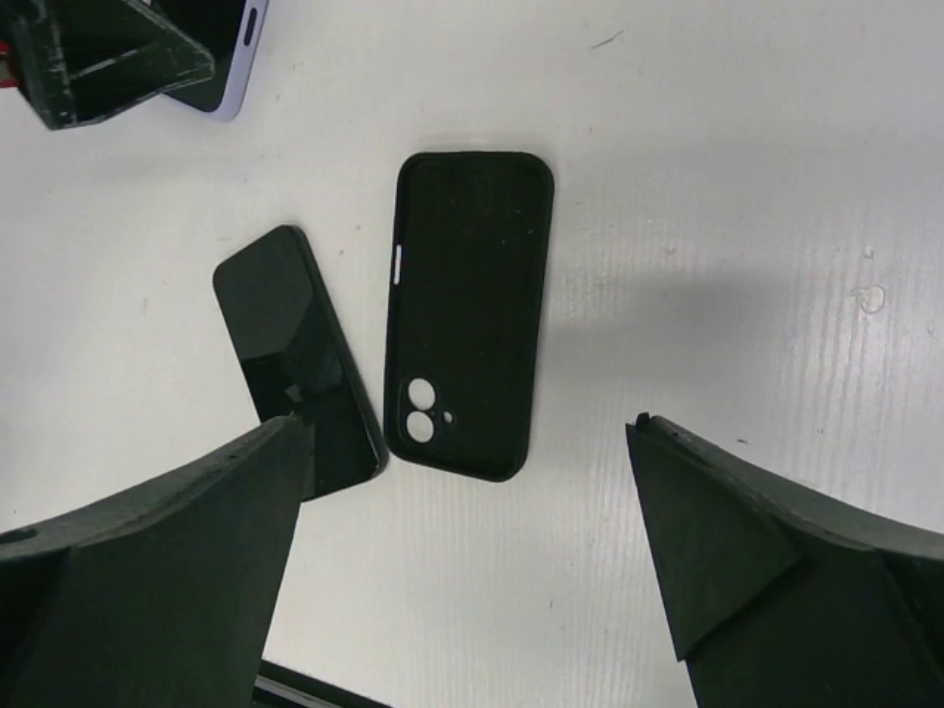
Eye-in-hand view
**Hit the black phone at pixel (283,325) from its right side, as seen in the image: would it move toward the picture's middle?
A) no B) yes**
A)

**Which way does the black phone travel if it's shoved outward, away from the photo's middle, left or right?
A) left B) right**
A)

